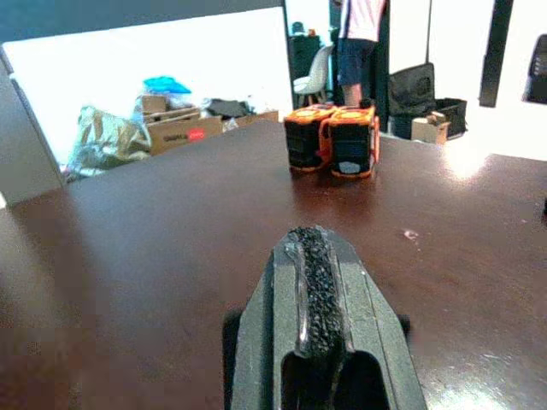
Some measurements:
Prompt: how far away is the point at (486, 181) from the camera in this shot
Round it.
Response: Estimated at 42 cm.

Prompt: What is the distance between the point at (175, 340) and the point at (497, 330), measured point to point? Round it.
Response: Around 23 cm.

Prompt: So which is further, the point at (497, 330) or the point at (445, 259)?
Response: My answer is the point at (445, 259).

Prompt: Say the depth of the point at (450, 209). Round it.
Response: Its depth is about 37 cm.

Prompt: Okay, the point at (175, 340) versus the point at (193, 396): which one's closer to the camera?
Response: Going with the point at (193, 396).

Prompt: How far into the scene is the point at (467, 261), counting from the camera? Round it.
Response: Roughly 30 cm from the viewpoint.

